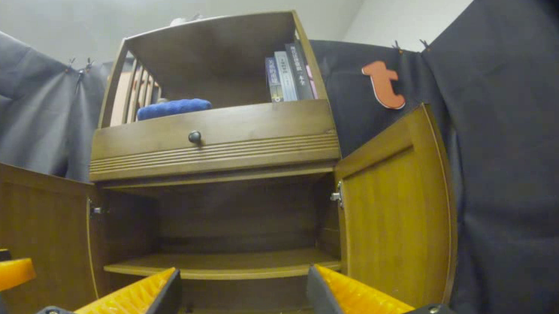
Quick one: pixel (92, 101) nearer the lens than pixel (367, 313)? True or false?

False.

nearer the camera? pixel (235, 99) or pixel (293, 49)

Between pixel (235, 99) and pixel (293, 49), the lens is nearest to pixel (293, 49).

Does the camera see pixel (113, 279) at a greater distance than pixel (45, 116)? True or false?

False.

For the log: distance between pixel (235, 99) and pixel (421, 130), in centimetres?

In the real scene, pixel (235, 99) and pixel (421, 130) are separated by 84.6 centimeters, point to point.

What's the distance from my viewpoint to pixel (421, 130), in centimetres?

Along the camera's viewing axis, pixel (421, 130) is 20.1 centimeters out.

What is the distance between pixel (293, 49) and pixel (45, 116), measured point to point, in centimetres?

The real-world distance between pixel (293, 49) and pixel (45, 116) is approximately 100.0 centimeters.

